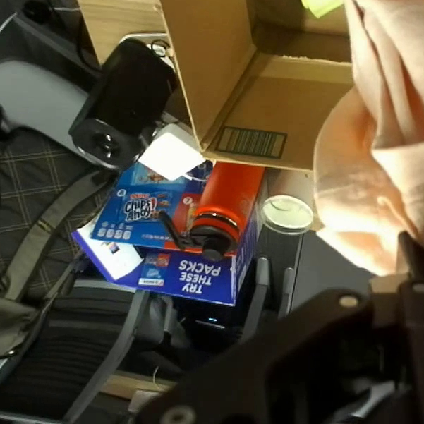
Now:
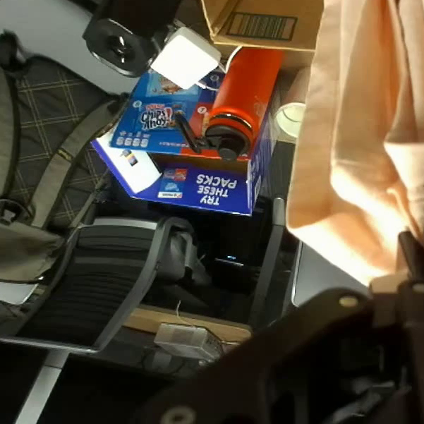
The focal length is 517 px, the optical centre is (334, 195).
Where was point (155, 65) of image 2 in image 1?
[142, 159]
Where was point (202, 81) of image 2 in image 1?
[189, 173]
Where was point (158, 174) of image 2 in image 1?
[139, 260]
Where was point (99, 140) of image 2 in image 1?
[80, 230]
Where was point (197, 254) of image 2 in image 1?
[177, 317]
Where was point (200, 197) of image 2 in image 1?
[182, 284]
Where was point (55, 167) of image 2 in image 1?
[33, 238]
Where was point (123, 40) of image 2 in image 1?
[109, 137]
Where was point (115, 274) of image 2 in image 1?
[90, 339]
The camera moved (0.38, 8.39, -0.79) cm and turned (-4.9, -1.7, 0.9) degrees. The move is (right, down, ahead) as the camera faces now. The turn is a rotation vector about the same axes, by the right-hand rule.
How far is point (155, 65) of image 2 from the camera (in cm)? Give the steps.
Match in image 1: (142, 159)
Lens distortion: small
With the camera's turn undone = (142, 159) rotated by (4.9, 1.7, -0.9) degrees = (157, 118)
Parallax in y = 118 - 65 = 53 px
Pixels from centre = 118 - 195 = -77 px
Depth = (focal length * move down - pixels from centre * move ahead) / parallax = (517 * 8.39 - (-77) * (-0.79)) / 53 = (4337.63 - 60.83) / 53 = 4276.8 / 53 = 80.7 cm
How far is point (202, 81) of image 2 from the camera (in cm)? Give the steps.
Match in image 1: (189, 173)
Lens distortion: small
With the camera's turn undone = (189, 173) rotated by (4.9, 1.7, -0.9) degrees = (204, 131)
Parallax in y = 131 - 81 = 50 px
Pixels from centre = 131 - 195 = -64 px
Depth = (focal length * move down - pixels from centre * move ahead) / parallax = (517 * 8.39 - (-64) * (-0.79)) / 50 = (4337.63 - 50.56) / 50 = 4287.07 / 50 = 85.7 cm
